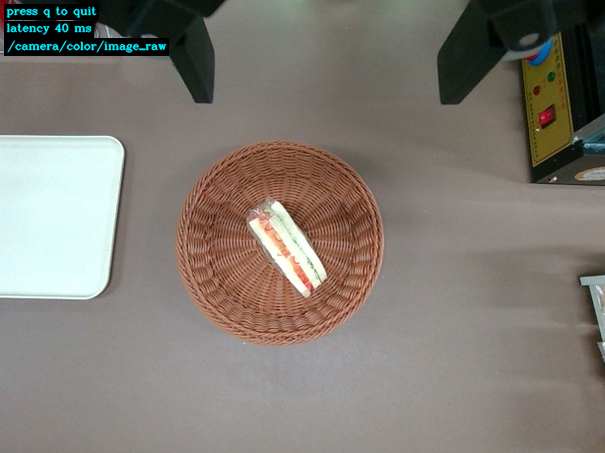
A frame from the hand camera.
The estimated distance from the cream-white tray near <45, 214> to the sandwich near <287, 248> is 0.408 m.
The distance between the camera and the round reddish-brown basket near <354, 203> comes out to 0.571 m.
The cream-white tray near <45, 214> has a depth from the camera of 0.599 m.
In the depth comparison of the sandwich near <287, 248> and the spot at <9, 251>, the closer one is the sandwich near <287, 248>.
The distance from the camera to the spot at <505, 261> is 0.587 m.
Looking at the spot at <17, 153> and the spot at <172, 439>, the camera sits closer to the spot at <172, 439>.
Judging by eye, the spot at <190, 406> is 0.544 m from the camera.
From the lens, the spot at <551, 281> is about 0.582 m away.
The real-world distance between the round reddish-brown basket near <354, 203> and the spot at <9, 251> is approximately 0.541 m.
